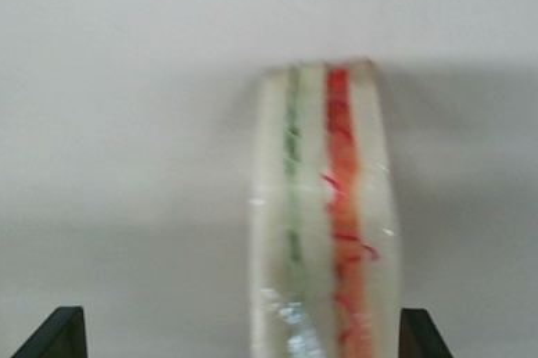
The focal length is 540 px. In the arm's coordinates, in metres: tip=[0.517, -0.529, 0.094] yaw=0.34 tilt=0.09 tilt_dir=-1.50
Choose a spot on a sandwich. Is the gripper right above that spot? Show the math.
Sandwich: at (325, 276)
Where the gripper would land: (252, 278)
Offset right in the image ≈ 0.025 m
Offset up in the image ≈ 0.002 m
Image right, in the arm's axes = (cos(yaw), sin(yaw)) = (cos(0.34), sin(0.34)) = (0.943, 0.333)
Image up, in the arm's axes = (-sin(yaw), cos(yaw)) = (-0.333, 0.943)
Move = offset right × image right + offset up × image up = 0.025 × (0.943, 0.333) + 0.002 × (-0.333, 0.943) = (0.023, 0.010) m
Target = tip + move = (0.517, -0.529) + (0.023, 0.010) = (0.540, -0.519) m
Length of the move = √(0.023² + 0.010²) = 0.025 m
Lined up (within 0.02 m)? 0.025 ≥ 0.02, so no
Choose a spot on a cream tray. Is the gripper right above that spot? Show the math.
Cream tray: at (90, 81)
Where the gripper would land: (252, 278)
Offset right in the image ≈ -0.077 m
Offset up in the image ≈ 0.059 m
Image right, in the arm's axes = (cos(yaw), sin(yaw)) = (cos(0.34), sin(0.34)) = (0.943, 0.333)
Image up, in the arm's axes = (-sin(yaw), cos(yaw)) = (-0.333, 0.943)
Move = offset right × image right + offset up × image up = -0.077 × (0.943, 0.333) + 0.059 × (-0.333, 0.943) = (-0.092, 0.030) m
Target = tip + move = (0.517, -0.529) + (-0.092, 0.030) = (0.425, -0.499) m
Length of the move = √((-0.092)² + 0.030²) = 0.097 m
Lined up (within 0.02 m)? 0.097 ≥ 0.02, so no
